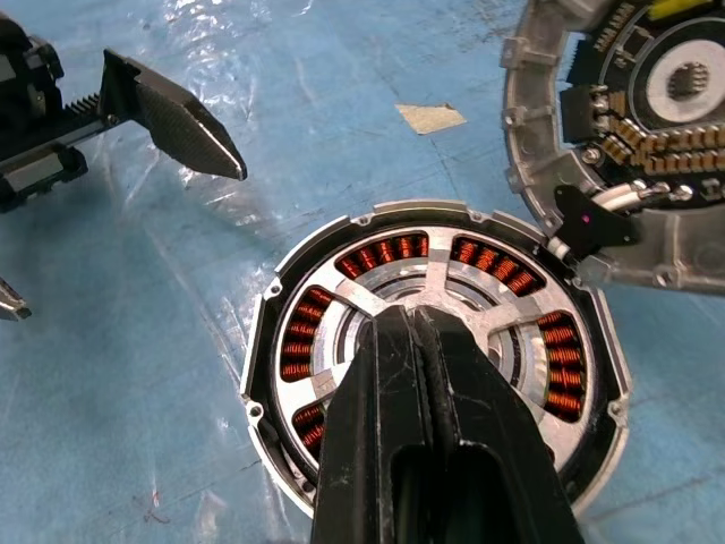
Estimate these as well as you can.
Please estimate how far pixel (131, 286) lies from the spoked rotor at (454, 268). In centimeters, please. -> Approx. 13.0 cm
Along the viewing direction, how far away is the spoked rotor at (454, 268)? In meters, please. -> Approx. 0.127 m
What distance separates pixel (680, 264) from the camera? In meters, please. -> Approx. 0.099 m
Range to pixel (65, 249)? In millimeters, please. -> Approx. 193 mm
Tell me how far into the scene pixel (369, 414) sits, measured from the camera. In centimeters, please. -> Approx. 6.5 cm
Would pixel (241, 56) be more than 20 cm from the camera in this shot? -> Yes
